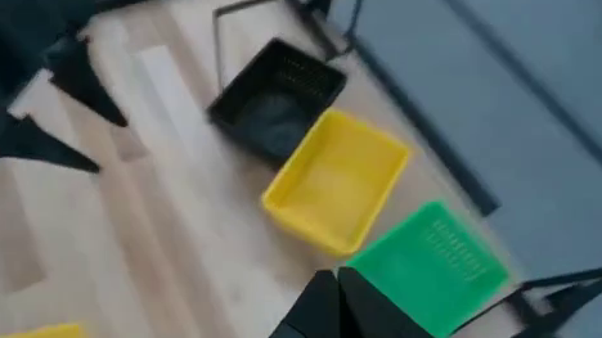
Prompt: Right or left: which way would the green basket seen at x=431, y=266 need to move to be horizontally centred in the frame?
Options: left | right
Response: left

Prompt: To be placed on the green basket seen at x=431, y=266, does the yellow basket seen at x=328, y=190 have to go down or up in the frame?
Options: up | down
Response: down

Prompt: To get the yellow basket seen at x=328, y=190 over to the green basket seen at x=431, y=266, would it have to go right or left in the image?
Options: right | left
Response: right

